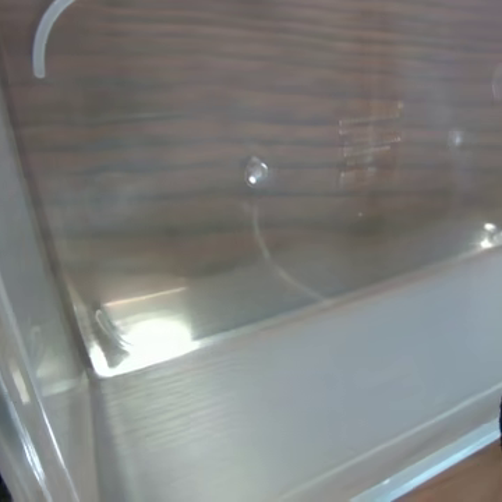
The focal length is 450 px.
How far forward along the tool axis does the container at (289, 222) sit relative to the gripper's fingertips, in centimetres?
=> 13 centimetres
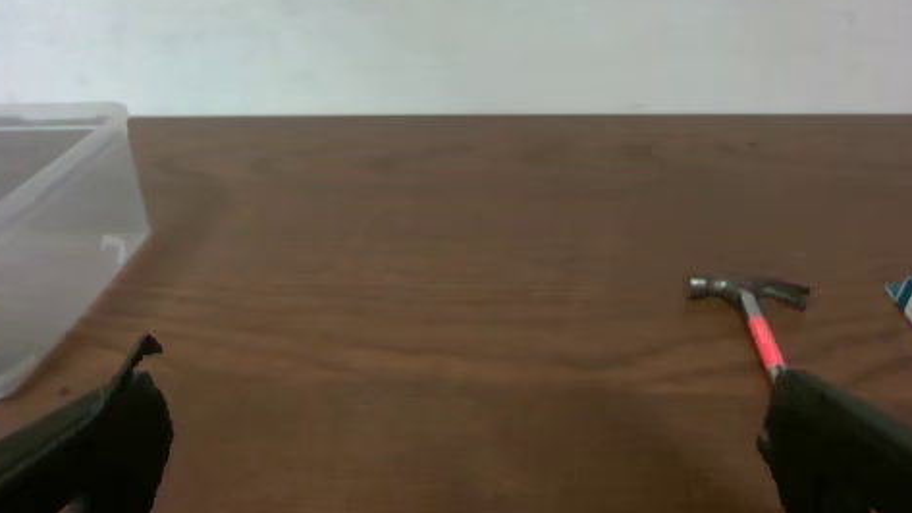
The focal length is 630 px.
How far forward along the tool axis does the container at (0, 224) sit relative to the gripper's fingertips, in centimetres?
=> 19 centimetres
